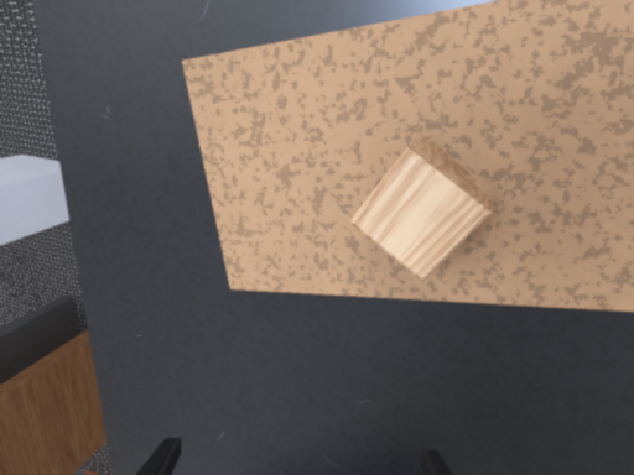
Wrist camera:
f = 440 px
The arm's lateral step to align the jaws with the box located at (471,98) is 6 cm to the right.
The arm's lateral step to align the jaws with the cube located at (424,208) is 4 cm to the right.
The arm's lateral step to align the jaws with pixel (495,298) is 7 cm to the right.
The arm's lateral step to align the jaws with pixel (221,88) is 3 cm to the left.
The arm's lateral step to align the jaws with pixel (99,322) is 14 cm to the left.
To aim directly at the cube located at (424,208), the end effector must shift, in its own camera frame, up.
